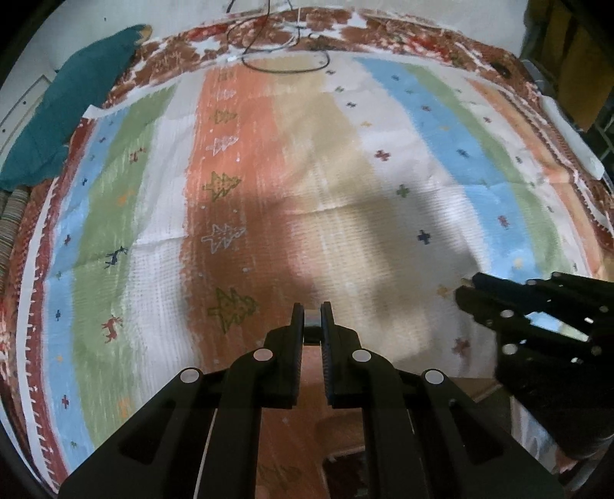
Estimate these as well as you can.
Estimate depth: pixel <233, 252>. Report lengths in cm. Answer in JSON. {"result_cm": 20.0}
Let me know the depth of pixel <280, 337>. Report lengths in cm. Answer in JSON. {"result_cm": 9.2}
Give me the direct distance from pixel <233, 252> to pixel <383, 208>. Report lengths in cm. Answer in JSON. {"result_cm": 15.0}
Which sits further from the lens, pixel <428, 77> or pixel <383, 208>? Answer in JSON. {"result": "pixel <428, 77>"}
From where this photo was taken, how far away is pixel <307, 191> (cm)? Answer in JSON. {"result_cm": 23.2}
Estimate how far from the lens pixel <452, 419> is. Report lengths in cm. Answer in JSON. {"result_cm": 4.3}
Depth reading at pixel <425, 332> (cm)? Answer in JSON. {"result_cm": 18.1}
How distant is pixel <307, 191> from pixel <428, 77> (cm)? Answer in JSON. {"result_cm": 46.5}
